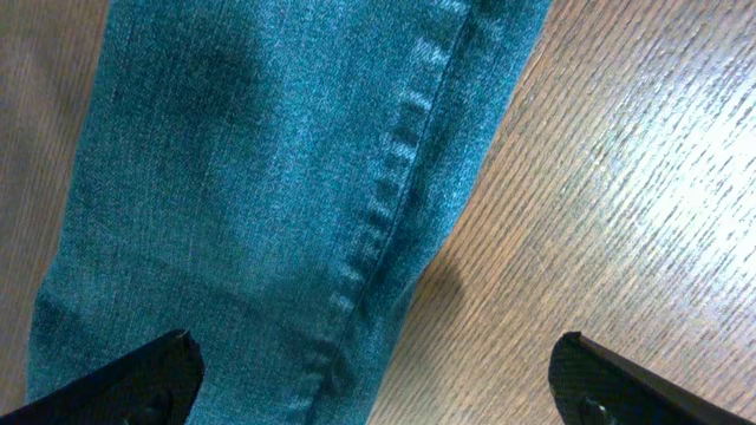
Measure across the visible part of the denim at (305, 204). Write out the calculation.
Actual size: about 12.5 cm
Edges: (78, 147), (443, 239)
Size in pixels = sqrt((443 - 78)^2 + (239 - 147)^2) = 376 px
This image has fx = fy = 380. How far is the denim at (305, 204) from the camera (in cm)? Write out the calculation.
Distance = focal length * actual size / size in pixels = 380 * 12.5 / 376 = 12.6 cm
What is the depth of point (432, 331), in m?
0.138
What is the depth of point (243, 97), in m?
0.122
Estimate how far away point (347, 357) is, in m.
0.137
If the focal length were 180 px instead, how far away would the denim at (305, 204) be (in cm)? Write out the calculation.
Distance = focal length * actual size / size in pixels = 180 * 12.5 / 376 = 6.0 cm
